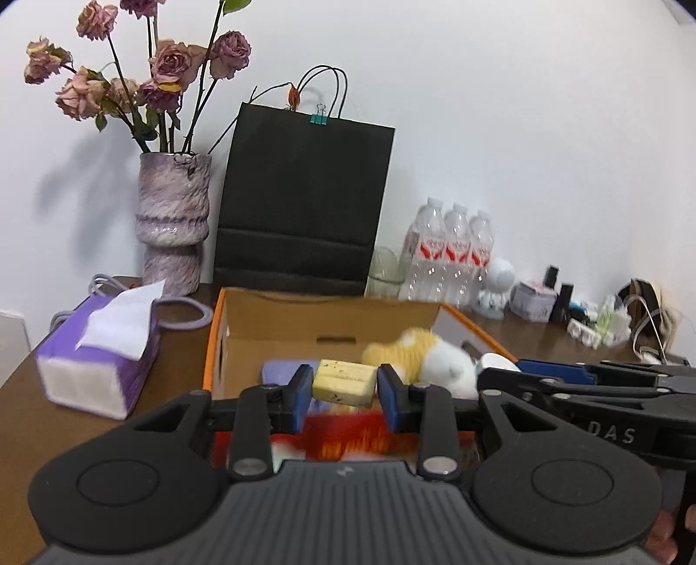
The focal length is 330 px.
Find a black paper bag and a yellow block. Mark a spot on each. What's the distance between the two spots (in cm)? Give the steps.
Black paper bag: pixel (303, 191), depth ≈ 48.0 cm
Yellow block: pixel (342, 383), depth ≈ 14.0 cm
Difference in the image plane ≈ 20.6 cm
Depth difference = 48.0 - 14.0 = 34.0 cm
Total distance = √(difference in the image plane² + depth difference²) = √(20.6² + 34.0²) = 39.8 cm
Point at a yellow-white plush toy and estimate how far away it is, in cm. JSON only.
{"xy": [419, 356], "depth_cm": 34.7}
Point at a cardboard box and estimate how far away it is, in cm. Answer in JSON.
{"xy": [257, 328], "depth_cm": 42.4}
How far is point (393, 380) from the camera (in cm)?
12.2
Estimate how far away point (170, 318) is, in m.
0.43
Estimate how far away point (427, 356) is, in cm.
34.0
